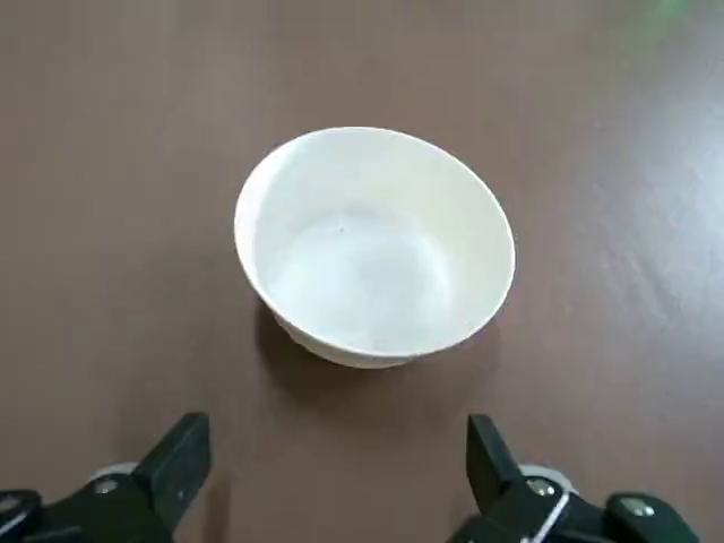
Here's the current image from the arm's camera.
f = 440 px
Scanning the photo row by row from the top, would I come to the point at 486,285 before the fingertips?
yep
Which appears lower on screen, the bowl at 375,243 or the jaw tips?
the jaw tips
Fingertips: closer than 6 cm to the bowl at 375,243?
nope
